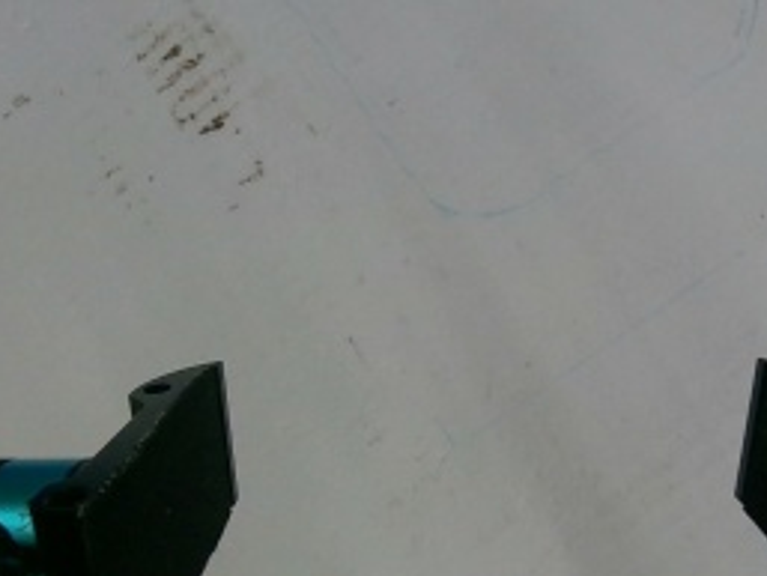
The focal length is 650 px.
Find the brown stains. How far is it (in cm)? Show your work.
Location: (189, 91)
Edges: (162, 94), (233, 49)
Size in the image = √((233 − 162)² + (94 − 49)²) = 84 px
Real size ≈ 4.0 cm
Depth = focal length × real size / size in the image = 650 × 4.0 / 84 = 31.0 cm
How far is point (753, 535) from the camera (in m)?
0.26
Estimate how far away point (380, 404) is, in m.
0.28
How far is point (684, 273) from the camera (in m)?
0.28
